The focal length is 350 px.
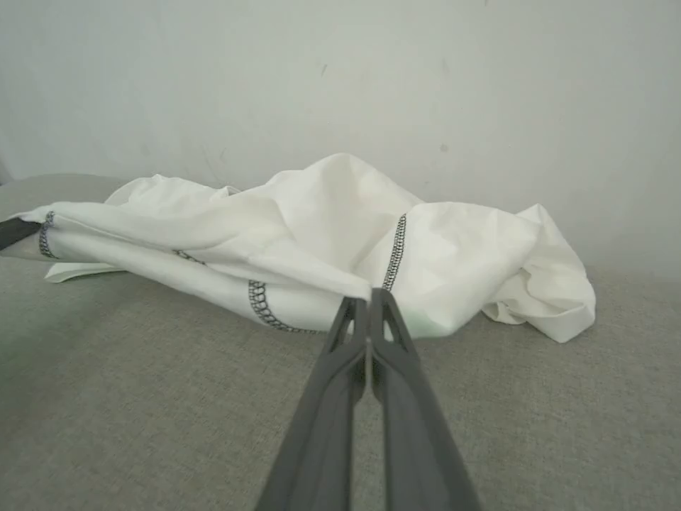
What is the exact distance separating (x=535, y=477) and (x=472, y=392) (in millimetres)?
52

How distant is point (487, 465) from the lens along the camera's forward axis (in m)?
0.170

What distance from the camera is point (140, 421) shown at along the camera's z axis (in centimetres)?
20.0

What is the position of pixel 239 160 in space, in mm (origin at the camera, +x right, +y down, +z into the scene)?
(-155, -145, 551)

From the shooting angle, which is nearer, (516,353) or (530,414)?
(530,414)

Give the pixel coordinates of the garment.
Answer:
(330, 226)

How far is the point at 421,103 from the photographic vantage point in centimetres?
39.6

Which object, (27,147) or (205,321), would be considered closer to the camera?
(205,321)

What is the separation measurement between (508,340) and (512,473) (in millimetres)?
89

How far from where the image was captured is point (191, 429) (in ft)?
0.637

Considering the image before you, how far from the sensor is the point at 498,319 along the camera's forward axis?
0.244m

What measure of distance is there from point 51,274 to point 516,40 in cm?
47.6

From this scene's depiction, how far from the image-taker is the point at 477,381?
20.9cm

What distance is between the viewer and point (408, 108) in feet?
1.327

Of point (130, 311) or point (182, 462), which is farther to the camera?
point (130, 311)

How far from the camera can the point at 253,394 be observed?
0.209 meters

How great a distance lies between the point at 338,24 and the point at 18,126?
0.697m

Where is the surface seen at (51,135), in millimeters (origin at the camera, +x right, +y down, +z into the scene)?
(-540, -225, 679)
